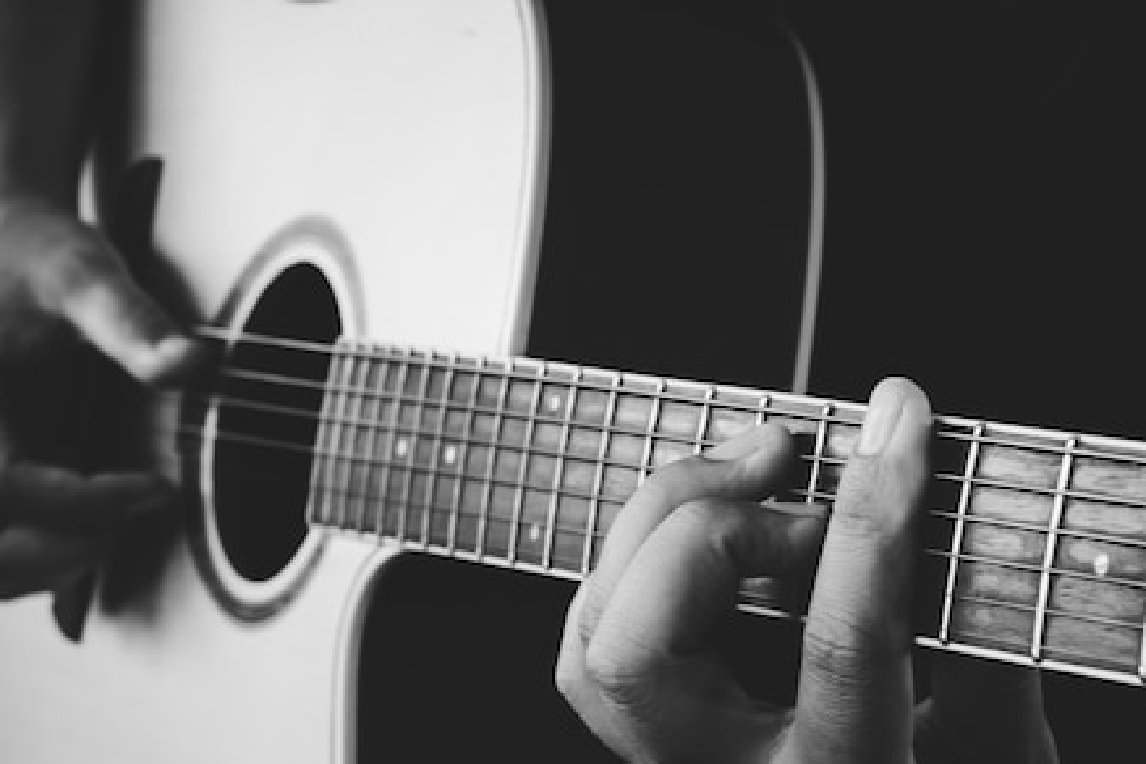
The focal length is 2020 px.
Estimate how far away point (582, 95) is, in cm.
56.2
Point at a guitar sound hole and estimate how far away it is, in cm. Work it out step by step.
Location: (273, 422)
Edges: (247, 579), (299, 265)
Size in pixels = sqrt((299 - 247)**2 + (579 - 265)**2) = 318 px
True size ~ 9.8 cm
Depth = focal length * true size / size in pixels = 2020 * 9.8 / 318 = 62.3 cm
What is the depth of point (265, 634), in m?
0.60
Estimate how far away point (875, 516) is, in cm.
42.3
